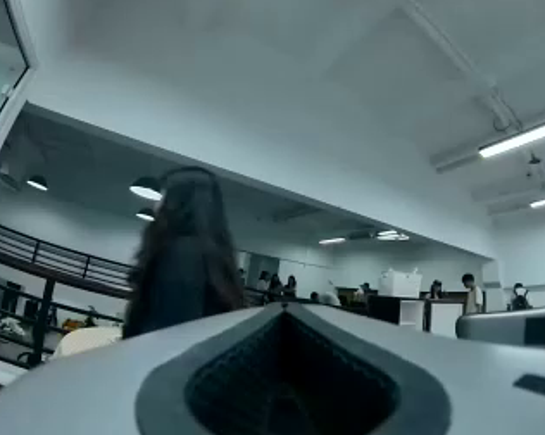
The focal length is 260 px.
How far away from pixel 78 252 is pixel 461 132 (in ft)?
28.21

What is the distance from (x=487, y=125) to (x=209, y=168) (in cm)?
396.8

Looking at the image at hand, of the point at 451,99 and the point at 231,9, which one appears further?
the point at 451,99

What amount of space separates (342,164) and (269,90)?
49.13 inches

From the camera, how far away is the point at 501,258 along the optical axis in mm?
4830

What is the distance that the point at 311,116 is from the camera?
295.5 cm

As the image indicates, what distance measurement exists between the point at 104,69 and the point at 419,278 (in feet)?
11.46

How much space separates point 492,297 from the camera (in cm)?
488.9

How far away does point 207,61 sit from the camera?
2420 millimetres

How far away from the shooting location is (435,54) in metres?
2.29

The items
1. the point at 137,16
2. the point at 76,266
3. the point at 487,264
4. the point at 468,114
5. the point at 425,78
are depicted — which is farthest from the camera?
the point at 76,266

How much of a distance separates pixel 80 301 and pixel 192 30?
23.548ft

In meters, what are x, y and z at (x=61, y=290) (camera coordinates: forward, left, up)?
(5.897, 5.594, -2.134)

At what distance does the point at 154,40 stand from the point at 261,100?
4.326 ft

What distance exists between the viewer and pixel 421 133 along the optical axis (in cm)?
364.6

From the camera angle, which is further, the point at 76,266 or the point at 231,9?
the point at 76,266

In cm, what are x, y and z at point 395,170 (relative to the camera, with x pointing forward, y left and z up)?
(357.9, -183.1, 66.9)

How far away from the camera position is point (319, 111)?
9.955 feet

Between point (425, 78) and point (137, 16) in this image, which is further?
point (425, 78)

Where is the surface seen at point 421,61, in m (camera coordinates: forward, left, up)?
(2.440, -1.768, 1.786)

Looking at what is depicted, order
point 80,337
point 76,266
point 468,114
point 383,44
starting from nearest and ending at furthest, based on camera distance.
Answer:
point 80,337, point 383,44, point 468,114, point 76,266

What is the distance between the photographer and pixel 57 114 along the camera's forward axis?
5.582 feet

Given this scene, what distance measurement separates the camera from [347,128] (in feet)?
10.58
